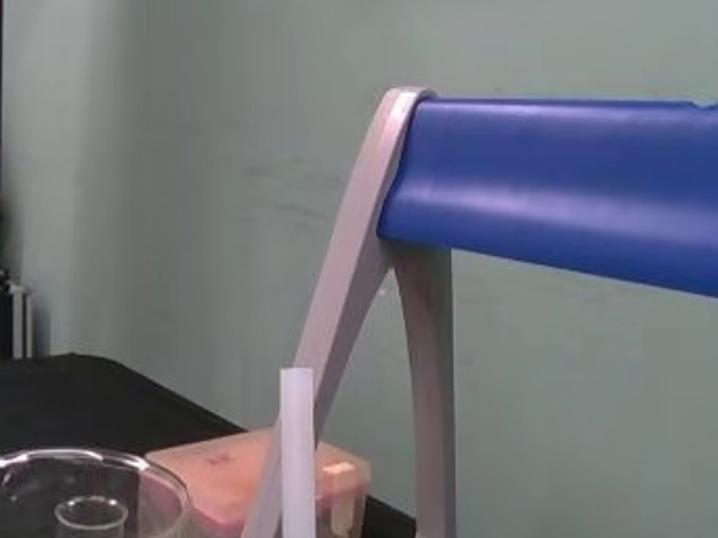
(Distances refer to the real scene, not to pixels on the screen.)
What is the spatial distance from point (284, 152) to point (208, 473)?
681 mm

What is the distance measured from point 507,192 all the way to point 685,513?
488 mm

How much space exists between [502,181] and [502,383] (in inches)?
20.81

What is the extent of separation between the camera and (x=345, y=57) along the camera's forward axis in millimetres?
1000

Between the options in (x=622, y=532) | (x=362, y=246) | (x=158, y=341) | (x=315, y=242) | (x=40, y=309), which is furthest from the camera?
(x=40, y=309)

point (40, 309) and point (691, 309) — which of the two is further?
point (40, 309)

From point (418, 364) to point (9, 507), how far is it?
0.748 feet

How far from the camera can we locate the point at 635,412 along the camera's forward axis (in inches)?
29.65

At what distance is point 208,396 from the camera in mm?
1259

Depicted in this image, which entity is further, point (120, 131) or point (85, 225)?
point (85, 225)

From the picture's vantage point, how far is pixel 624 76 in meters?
0.745

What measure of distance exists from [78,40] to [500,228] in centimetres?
140.7

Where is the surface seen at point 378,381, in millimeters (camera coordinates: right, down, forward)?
(21, 132, 983)

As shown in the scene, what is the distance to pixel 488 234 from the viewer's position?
35.2 cm

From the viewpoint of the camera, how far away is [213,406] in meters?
1.255

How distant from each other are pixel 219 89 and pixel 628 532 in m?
0.794

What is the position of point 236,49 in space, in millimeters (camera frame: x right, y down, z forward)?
(-175, -310, 1161)

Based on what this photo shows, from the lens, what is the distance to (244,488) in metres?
0.457

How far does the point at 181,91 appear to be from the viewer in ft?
4.196

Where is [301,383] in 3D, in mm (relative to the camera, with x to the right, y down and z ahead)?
(-12, 23, 169)

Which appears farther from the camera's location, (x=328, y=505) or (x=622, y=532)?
(x=622, y=532)

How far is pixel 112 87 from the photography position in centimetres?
145.2

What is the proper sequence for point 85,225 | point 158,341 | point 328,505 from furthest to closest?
point 85,225, point 158,341, point 328,505
